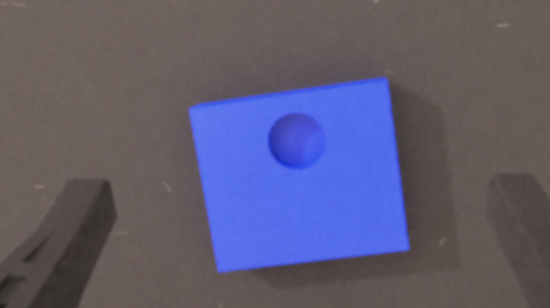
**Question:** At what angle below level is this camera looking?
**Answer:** 76°

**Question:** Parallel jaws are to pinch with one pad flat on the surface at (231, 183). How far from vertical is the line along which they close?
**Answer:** 0°

